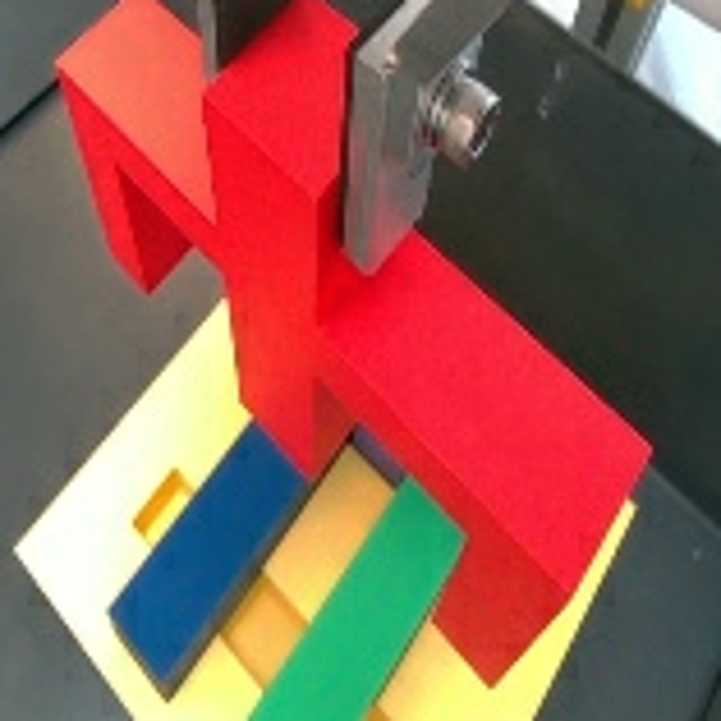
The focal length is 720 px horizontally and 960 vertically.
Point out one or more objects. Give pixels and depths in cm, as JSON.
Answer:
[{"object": "board", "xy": [112, 507], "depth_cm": 36.2}]

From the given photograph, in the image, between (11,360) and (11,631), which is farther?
(11,360)

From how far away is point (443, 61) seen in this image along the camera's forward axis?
11.1 cm

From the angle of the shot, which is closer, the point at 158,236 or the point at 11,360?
the point at 158,236

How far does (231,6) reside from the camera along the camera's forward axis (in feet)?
0.441

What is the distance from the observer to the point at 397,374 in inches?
6.07

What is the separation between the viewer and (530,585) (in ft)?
0.492

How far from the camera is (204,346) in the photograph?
1.323ft

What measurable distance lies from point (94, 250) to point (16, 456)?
0.121 meters

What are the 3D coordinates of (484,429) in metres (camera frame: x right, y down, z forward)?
(0.025, 0.010, 0.151)

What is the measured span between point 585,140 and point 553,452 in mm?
262

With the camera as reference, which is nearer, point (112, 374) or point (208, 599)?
point (208, 599)

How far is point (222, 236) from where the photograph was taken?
0.166 meters

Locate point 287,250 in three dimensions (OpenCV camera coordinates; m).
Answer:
(-0.015, -0.017, 0.147)

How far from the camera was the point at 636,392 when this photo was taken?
0.449 metres

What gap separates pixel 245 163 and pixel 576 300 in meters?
0.337

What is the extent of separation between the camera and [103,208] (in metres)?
0.226

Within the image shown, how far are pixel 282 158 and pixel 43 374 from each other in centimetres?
36.3
